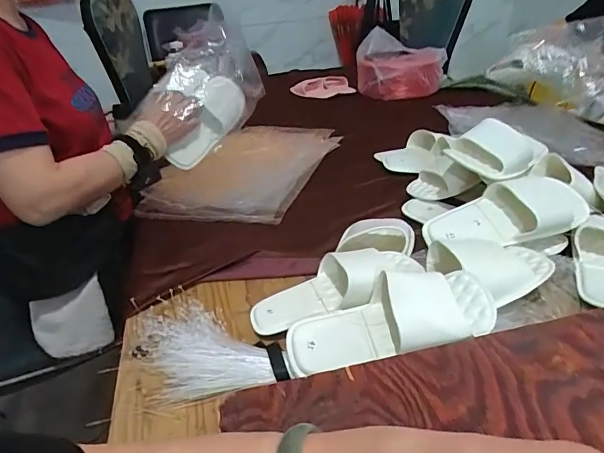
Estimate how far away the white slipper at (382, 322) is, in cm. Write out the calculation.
Edge pixels: (285, 339), (489, 291)
Physical span across the view: about 23.4 cm
Apparent span = sqrt((489 - 285)^2 + (339 - 291)^2) = 210 px
Focal length: about 420 px
Depth = focal length * physical span / apparent span = 420 * 23.4 / 210 = 46.8 cm
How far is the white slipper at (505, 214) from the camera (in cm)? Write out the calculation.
Edge pixels: (422, 236), (584, 199)
Physical span across the view: about 25.3 cm
Apparent span = sqrt((584 - 422)^2 + (236 - 199)^2) = 166 px
Depth = focal length * physical span / apparent span = 420 * 25.3 / 166 = 64.0 cm
